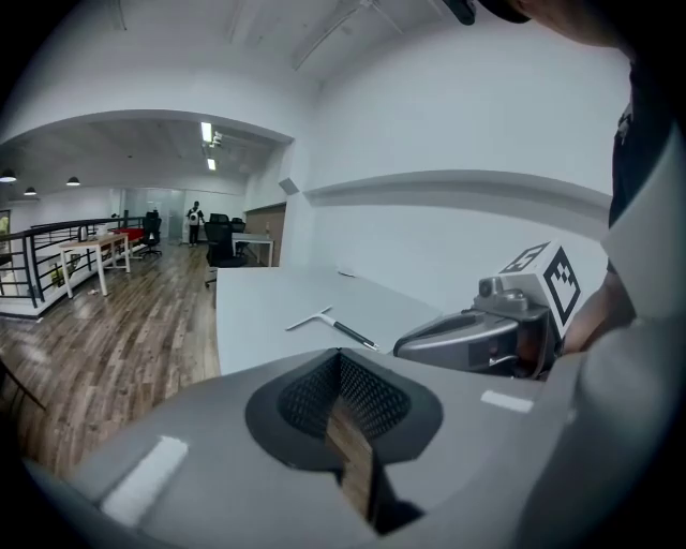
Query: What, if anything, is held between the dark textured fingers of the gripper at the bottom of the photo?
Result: The gripper does not appear to be holding anything.
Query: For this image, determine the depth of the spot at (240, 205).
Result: 4.83 m.
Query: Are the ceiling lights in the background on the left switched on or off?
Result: The ceiling lights are switched on.
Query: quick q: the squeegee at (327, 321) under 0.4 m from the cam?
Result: No.
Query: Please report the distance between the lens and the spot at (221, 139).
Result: 2.44 m.
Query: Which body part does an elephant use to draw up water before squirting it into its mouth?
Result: Its trunk.
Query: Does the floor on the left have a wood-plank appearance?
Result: Yes, it does.
